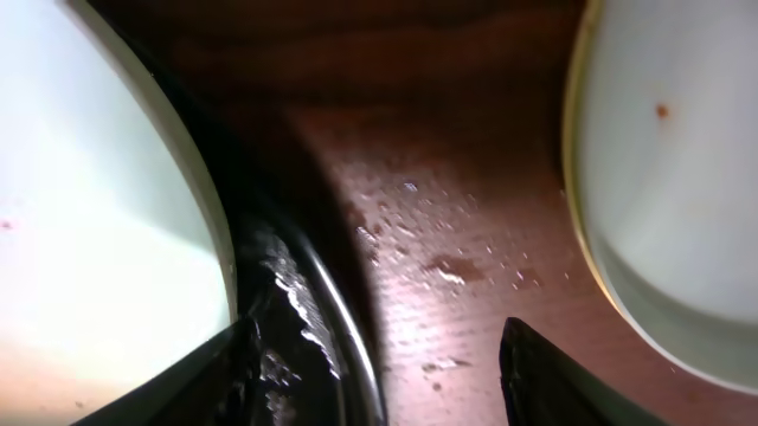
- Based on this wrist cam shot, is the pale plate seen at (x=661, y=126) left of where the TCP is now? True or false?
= False
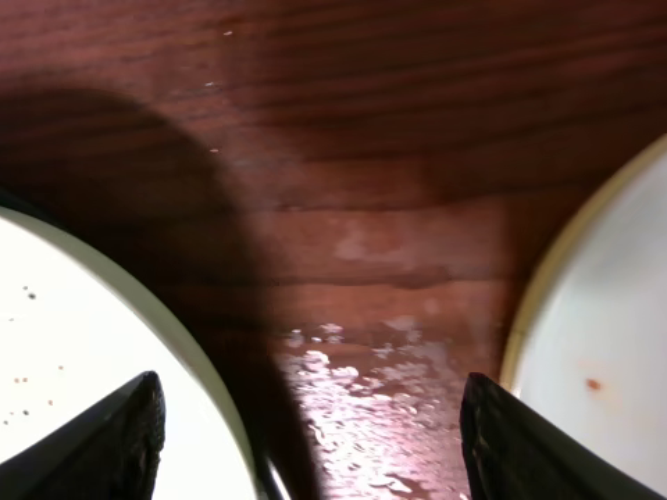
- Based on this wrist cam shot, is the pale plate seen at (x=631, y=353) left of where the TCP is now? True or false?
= False
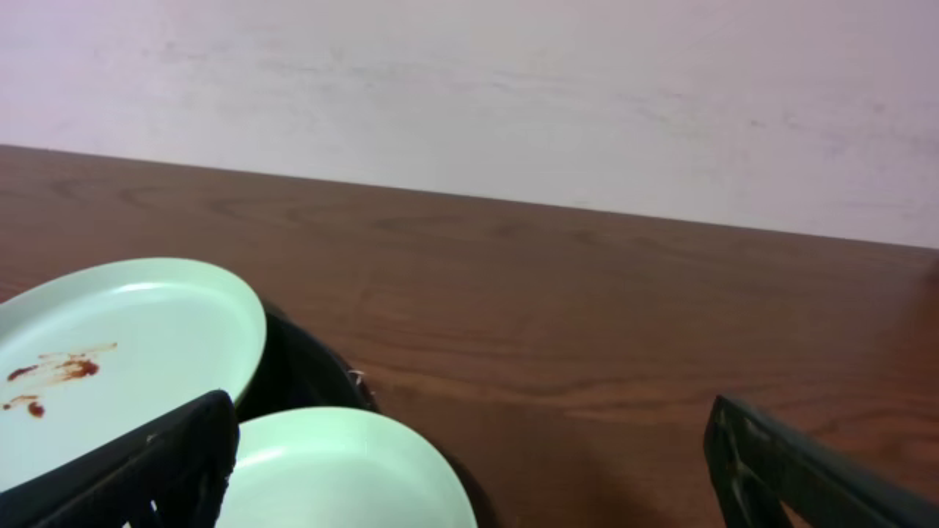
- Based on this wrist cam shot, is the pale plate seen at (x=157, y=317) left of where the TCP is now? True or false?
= True
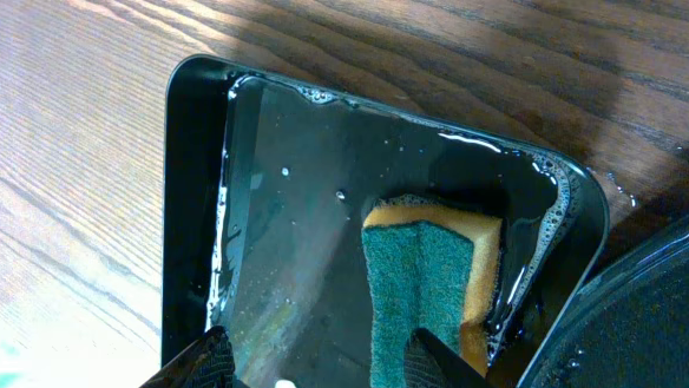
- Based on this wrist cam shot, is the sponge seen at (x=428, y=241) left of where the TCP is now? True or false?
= False
